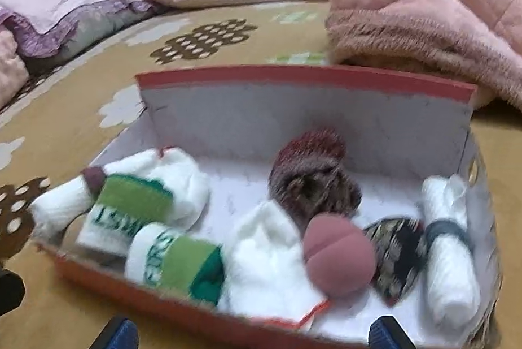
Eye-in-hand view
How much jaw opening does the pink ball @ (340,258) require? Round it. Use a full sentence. To grasp the pink ball @ (340,258), the gripper must open about 4 centimetres.
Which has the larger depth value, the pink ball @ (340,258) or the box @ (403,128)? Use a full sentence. Comparing the box @ (403,128) and the pink ball @ (340,258), the more distant object is the box.
